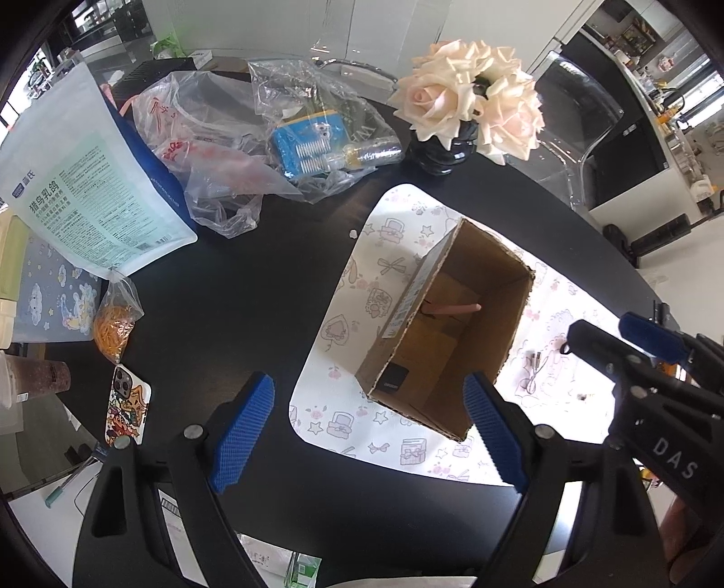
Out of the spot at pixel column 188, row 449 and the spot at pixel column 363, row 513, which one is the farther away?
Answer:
In terms of distance to the camera, between the spot at pixel column 188, row 449 and the spot at pixel column 363, row 513 the larger belongs to the spot at pixel column 363, row 513.
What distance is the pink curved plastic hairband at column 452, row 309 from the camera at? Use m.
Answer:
From the lens, the pink curved plastic hairband at column 452, row 309 is about 0.347 m away.
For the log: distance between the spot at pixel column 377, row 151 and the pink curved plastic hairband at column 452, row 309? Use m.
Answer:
A string stretched from the spot at pixel column 377, row 151 to the pink curved plastic hairband at column 452, row 309 would measure 0.255 m.
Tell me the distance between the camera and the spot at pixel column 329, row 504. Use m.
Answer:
Along the camera's viewing axis, the spot at pixel column 329, row 504 is 0.318 m out.
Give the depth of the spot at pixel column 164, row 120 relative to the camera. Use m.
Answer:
The estimated depth of the spot at pixel column 164, row 120 from the camera is 0.244 m.
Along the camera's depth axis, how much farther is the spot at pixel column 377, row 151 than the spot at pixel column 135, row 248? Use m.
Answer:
Relative to the spot at pixel column 135, row 248, the spot at pixel column 377, row 151 is further back by 0.099 m.
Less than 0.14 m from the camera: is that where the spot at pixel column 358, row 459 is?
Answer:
no
